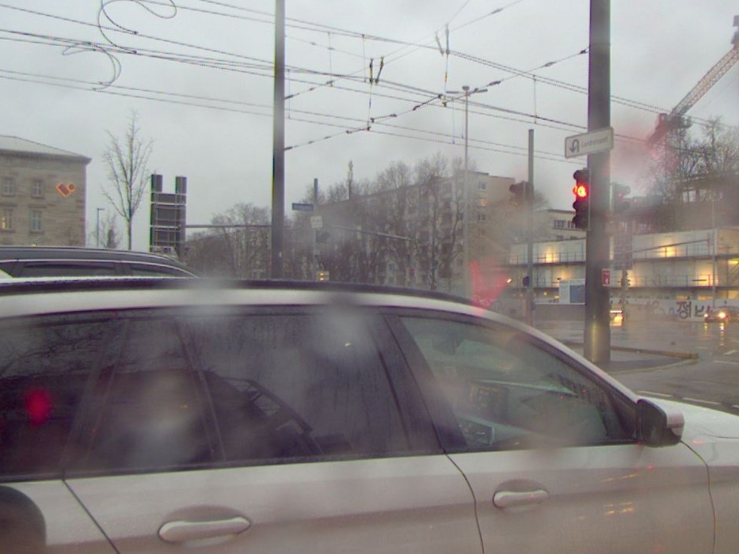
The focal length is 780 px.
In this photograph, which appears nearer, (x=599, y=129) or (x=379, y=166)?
(x=599, y=129)

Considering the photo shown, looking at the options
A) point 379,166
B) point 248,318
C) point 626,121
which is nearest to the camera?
point 248,318

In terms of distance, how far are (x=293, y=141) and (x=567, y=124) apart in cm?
1149

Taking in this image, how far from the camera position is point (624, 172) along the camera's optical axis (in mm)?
14579

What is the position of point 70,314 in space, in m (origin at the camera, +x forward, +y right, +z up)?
(1.99, -0.77, -0.09)

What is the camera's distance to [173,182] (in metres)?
42.4

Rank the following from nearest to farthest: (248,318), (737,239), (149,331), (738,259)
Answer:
(149,331) < (248,318) < (737,239) < (738,259)

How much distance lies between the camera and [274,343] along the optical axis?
230cm

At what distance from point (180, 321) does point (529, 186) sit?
14600 mm

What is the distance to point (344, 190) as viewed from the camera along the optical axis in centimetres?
2341

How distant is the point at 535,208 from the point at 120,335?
13950mm

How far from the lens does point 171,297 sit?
6.85 ft

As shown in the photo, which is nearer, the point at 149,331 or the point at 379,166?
the point at 149,331

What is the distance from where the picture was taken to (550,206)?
15.1m

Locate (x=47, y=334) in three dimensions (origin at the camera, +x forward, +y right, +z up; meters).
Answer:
(1.97, -0.82, -0.14)

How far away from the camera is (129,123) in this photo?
21875mm

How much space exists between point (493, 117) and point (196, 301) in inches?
536

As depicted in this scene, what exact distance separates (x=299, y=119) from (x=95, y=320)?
21649 mm

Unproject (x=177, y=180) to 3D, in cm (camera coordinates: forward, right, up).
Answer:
(4247, -1048, 505)

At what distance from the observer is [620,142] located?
14.5 meters

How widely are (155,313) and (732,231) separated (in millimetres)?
83154

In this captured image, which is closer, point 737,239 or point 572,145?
point 572,145

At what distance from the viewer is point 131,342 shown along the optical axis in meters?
2.07
